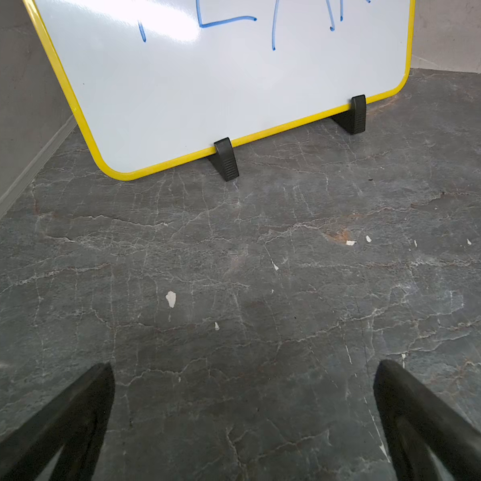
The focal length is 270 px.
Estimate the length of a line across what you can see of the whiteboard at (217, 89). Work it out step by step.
Actual span ≈ 28.6 cm
Edge pixels: (63, 89), (399, 89)
Span in the image = 399 - 63 = 336 px
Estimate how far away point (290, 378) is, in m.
0.144
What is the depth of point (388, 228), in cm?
20.0
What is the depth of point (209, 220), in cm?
20.5
